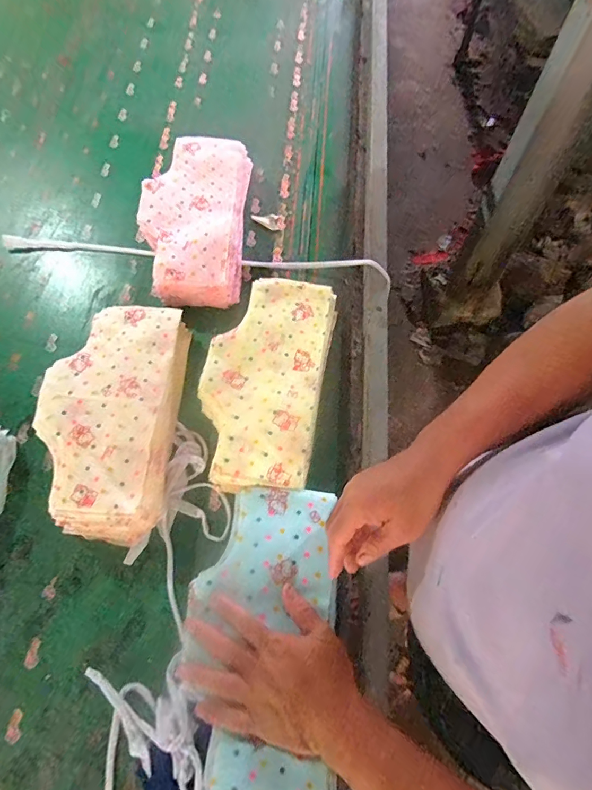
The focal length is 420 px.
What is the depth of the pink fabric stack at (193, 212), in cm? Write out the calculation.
Edges: (199, 137), (184, 306)
True size ≈ 29.3 cm
Apparent size = √((199 - 184)² + (306 - 137)²) = 170 px
Distance = focal length × true size / apparent size = 420 × 29.3 / 170 = 72.4 cm
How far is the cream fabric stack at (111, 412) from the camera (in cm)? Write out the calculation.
Edges: (127, 306), (87, 540)
True size ≈ 33.7 cm
Apparent size = √((127 - 87)² + (540 - 306)²) = 237 px
Distance = focal length × true size / apparent size = 420 × 33.7 / 237 = 59.7 cm
